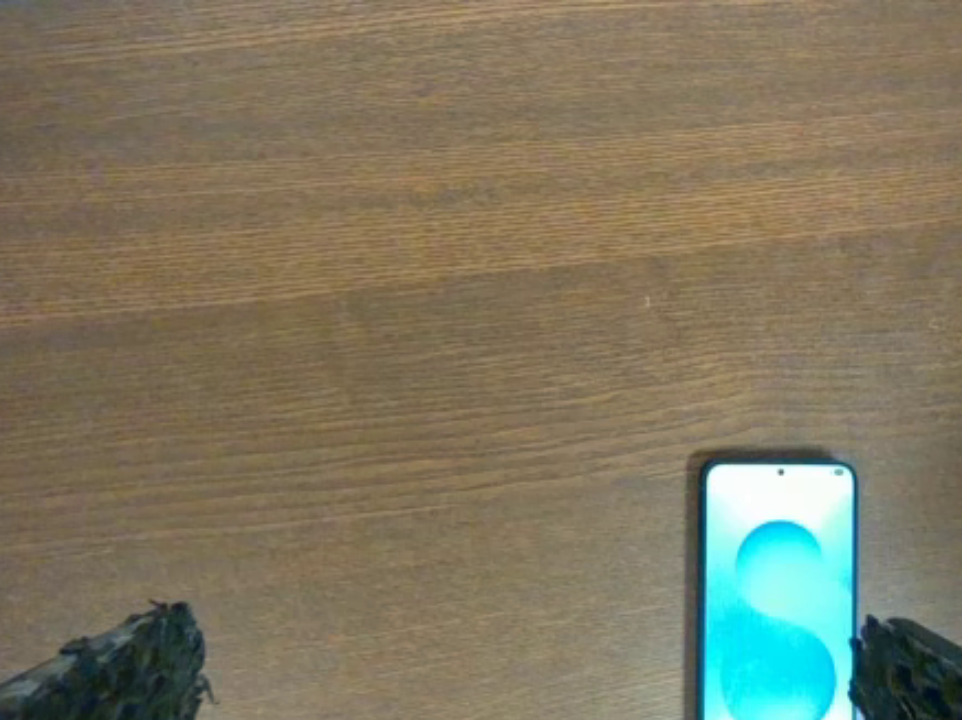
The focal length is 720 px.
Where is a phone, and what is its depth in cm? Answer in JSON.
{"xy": [775, 505], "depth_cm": 34.1}
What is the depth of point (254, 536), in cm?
32.5
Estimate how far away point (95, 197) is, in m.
0.33
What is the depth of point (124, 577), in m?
0.32
